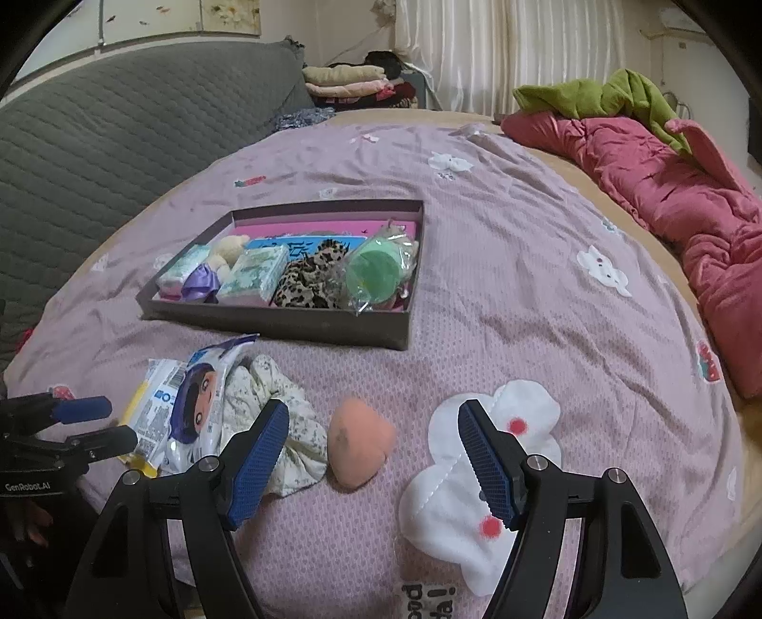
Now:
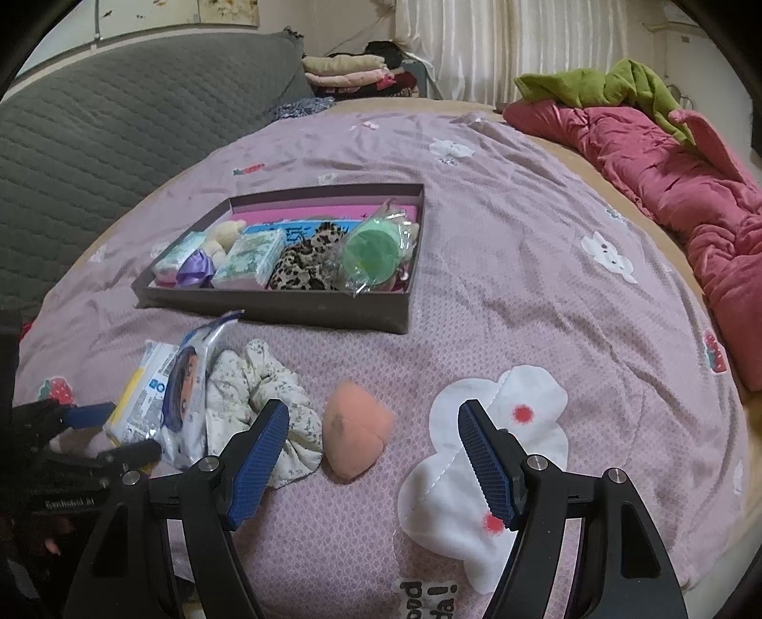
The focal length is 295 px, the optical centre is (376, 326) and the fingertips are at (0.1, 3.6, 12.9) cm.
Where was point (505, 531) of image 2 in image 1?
[503, 534]
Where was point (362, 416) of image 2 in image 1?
[364, 429]
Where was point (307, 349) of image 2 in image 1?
[311, 364]
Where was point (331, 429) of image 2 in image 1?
[336, 443]
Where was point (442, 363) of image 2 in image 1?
[441, 378]
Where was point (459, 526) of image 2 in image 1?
[457, 532]
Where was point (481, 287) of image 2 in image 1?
[479, 303]
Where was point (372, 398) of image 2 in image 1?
[374, 412]
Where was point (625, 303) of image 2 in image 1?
[619, 317]
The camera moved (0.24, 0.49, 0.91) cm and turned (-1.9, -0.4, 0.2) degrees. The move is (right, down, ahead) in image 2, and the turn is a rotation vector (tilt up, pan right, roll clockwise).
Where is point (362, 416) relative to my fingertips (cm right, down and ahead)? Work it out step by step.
Match in image 1: (364, 429)
Lens distortion: small
Without the rotation = (364, 429) rotated by (1.9, 0.4, -0.2) degrees = (367, 418)
Disparity in x = 367 - 362 = 5 px, too small to triangulate
Depth ~ 14.4 cm
Right of the camera = (x - centre x) * depth / focal length = (362 - 376) * 14.4 / 295 = -0.7 cm
Down from the camera = (y - centre y) * depth / focal length = (416 - 326) * 14.4 / 295 = 4.4 cm
Offset = (right, down, depth) - fingertips = (-0.7, 4.4, 14.4) - (0.1, 3.6, 12.9) = (-0.8, 0.8, 1.5) cm
Is that point where the fingertips would close? maybe
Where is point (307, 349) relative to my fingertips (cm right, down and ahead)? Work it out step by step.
Match in image 1: (311, 364)
Lens distortion: small
Without the rotation = (311, 364) rotated by (1.9, 0.4, -0.2) degrees = (314, 354)
Disparity in x = 314 - 307 = 7 px, too small to triangulate
Depth ~ 20.5 cm
Right of the camera = (x - centre x) * depth / focal length = (307 - 376) * 20.5 / 295 = -4.8 cm
Down from the camera = (y - centre y) * depth / focal length = (349 - 326) * 20.5 / 295 = 1.6 cm
Offset = (right, down, depth) - fingertips = (-4.8, 1.6, 20.5) - (0.1, 3.6, 12.9) = (-4.9, -2.0, 7.6) cm
Is that point where the fingertips would close? no
